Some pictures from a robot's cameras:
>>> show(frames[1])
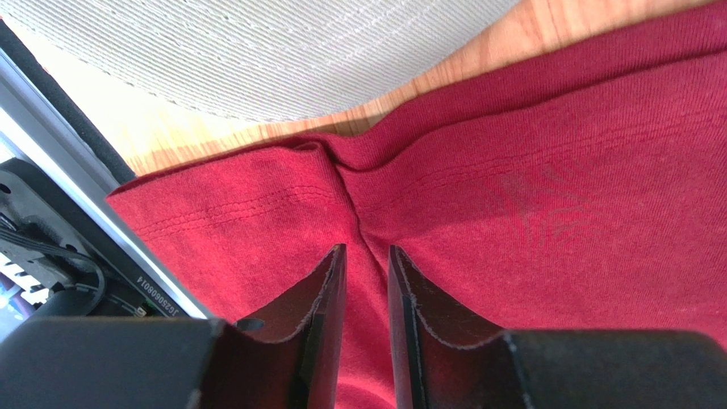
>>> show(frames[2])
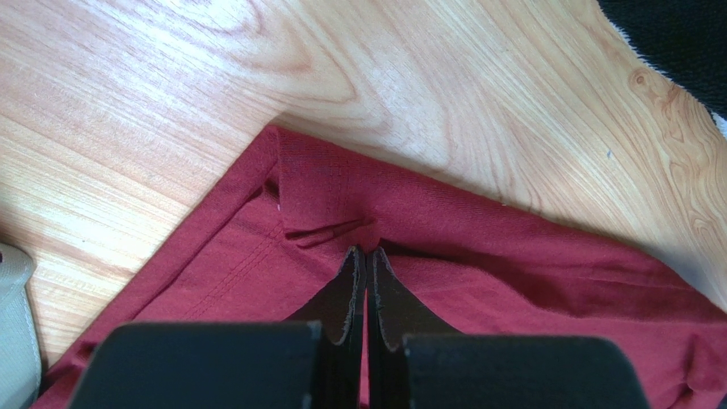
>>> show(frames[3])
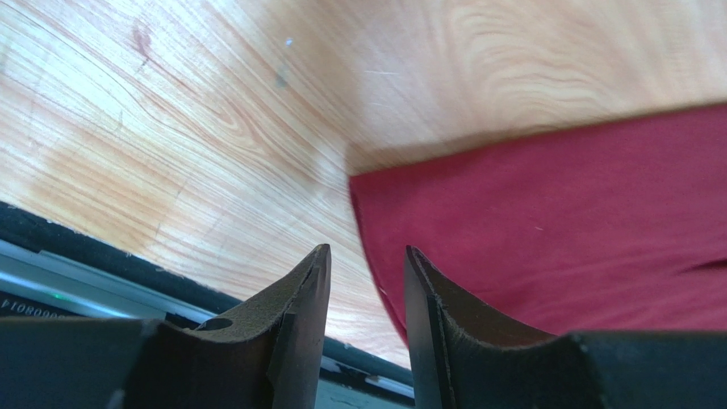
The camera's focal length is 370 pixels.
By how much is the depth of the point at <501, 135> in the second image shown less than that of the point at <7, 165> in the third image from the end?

27mm.

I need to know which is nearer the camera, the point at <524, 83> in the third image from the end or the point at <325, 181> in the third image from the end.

The point at <524, 83> in the third image from the end.

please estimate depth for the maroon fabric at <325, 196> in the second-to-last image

Approximately 147mm.

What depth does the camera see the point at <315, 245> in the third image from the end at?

Approximately 165mm.

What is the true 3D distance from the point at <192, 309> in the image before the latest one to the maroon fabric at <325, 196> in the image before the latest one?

Approximately 93mm.

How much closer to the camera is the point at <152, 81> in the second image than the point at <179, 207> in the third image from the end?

46mm.

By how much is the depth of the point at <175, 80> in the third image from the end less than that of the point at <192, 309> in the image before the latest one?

87mm.

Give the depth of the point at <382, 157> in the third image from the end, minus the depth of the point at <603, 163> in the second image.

-26mm.

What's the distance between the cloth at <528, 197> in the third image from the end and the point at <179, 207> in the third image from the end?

Approximately 145mm.

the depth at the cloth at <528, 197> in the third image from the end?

Approximately 137mm.

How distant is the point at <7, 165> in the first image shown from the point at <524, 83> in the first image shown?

Approximately 229mm.

